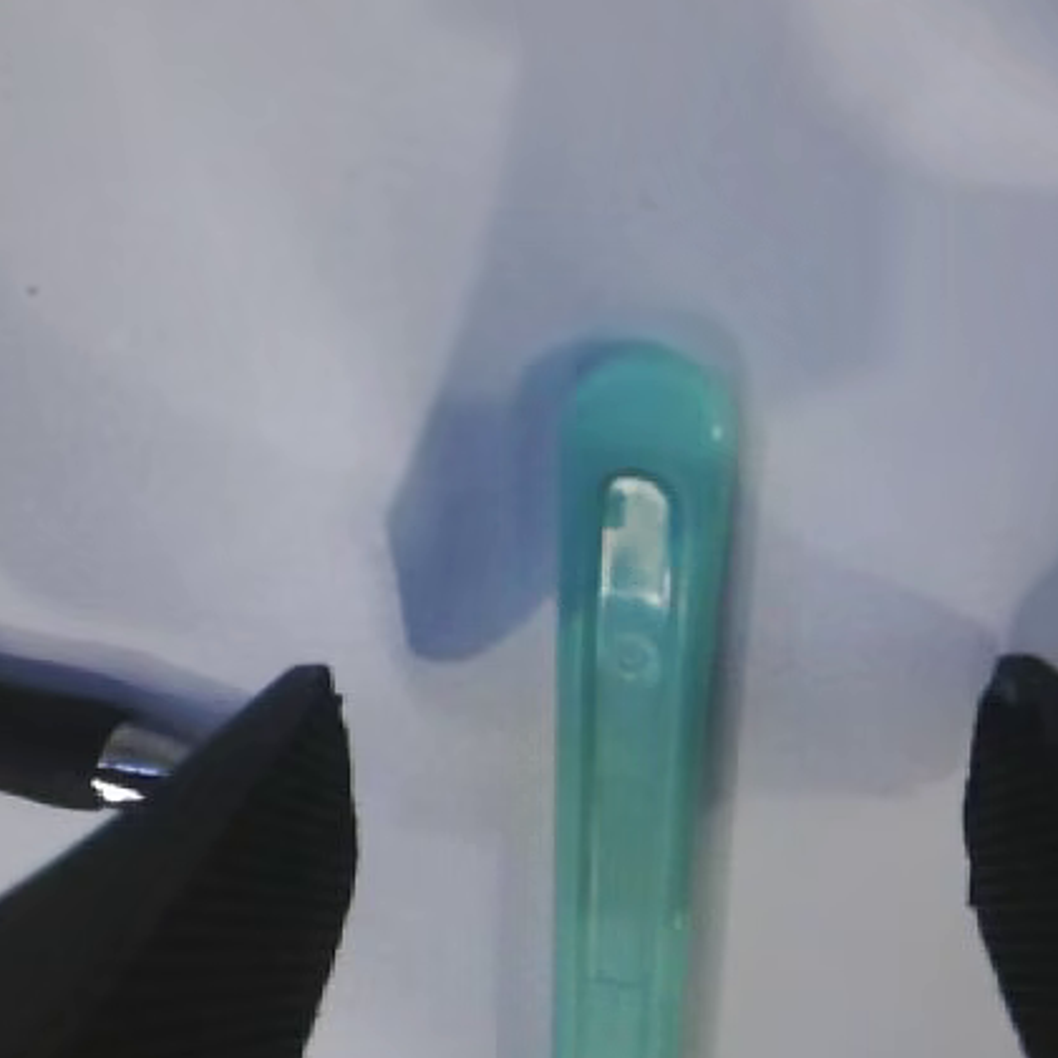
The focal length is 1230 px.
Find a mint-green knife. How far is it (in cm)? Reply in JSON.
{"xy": [648, 429], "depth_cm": 10.7}
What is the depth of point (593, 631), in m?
0.118
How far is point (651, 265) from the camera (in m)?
0.105
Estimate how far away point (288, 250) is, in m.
0.109
